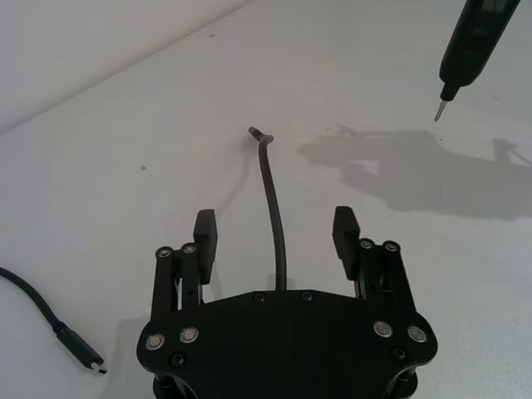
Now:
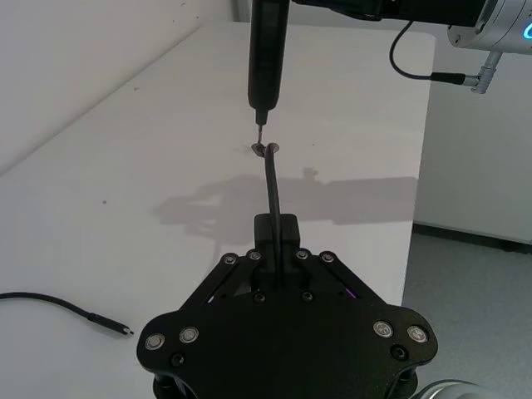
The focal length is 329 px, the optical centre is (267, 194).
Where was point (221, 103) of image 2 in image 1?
[313, 68]
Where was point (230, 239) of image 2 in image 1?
[303, 263]
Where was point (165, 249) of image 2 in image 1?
hidden
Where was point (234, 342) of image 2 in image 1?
on the gripper
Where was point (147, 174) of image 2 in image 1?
[204, 145]
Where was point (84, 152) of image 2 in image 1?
[135, 103]
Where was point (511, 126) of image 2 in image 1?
out of view
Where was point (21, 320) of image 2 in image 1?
out of view
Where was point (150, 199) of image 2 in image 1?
[202, 180]
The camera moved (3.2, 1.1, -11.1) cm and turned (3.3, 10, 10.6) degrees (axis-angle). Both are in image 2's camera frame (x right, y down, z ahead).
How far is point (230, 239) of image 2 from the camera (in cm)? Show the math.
Same point in image 1: (303, 263)
Lens distortion: small
With the camera's turn undone = (303, 263) rotated by (-3.3, -10, -10.6) degrees = (260, 280)
Parallax in y = 280 - 239 = 41 px
Pixels from centre = 280 - 194 = 86 px
Depth = (focal length × move down - pixels from centre × move ahead) / parallax = (329 × 1.1 - 86 × (-11.1)) / 41 = (361.9 - (-954.6)) / 41 = 1316.5 / 41 = 32.1 cm
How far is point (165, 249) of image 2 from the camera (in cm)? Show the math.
Same point in image 1: hidden, so can't triangulate
Estimated depth ≈ 31.3 cm
